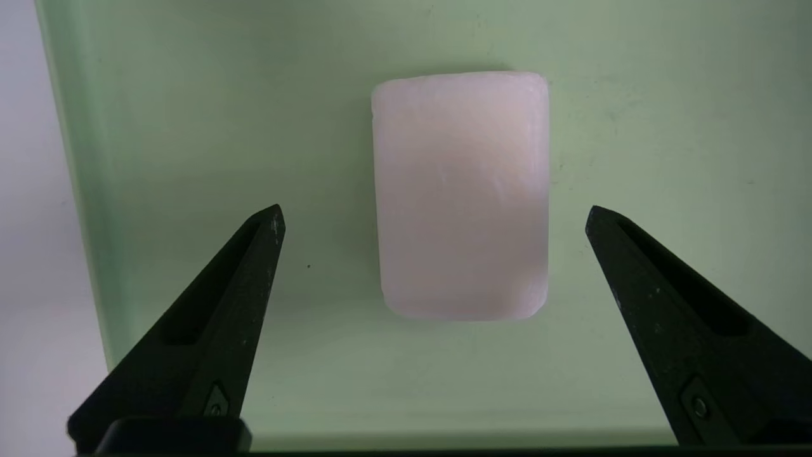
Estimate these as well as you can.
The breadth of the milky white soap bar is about 59 millimeters.
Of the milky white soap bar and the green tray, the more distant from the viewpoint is the green tray.
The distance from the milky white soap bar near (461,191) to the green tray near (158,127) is 130 millimeters.
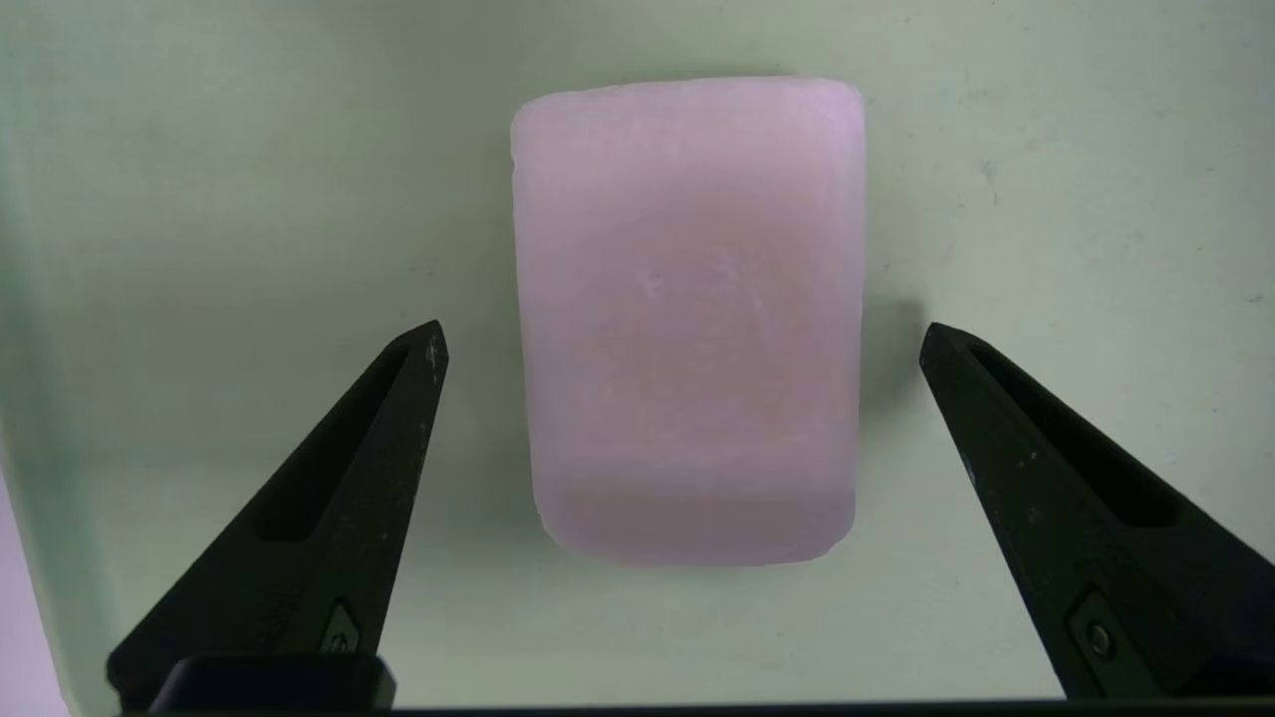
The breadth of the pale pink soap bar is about 59 millimeters.
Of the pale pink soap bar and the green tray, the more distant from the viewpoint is the green tray.
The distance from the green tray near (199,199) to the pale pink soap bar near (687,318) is 112 millimeters.
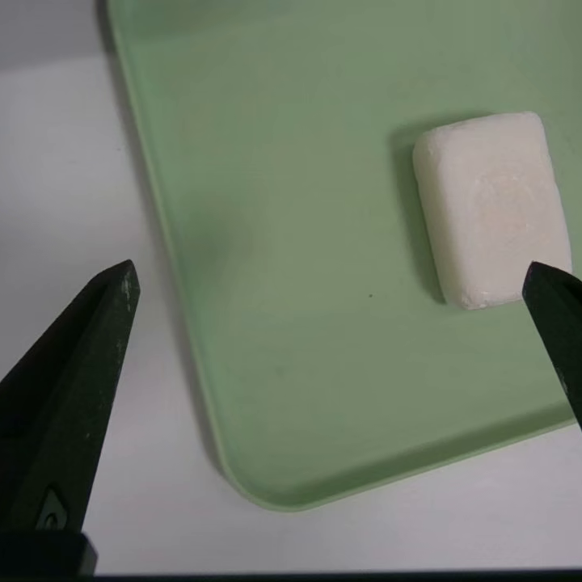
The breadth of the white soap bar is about 64 millimeters.
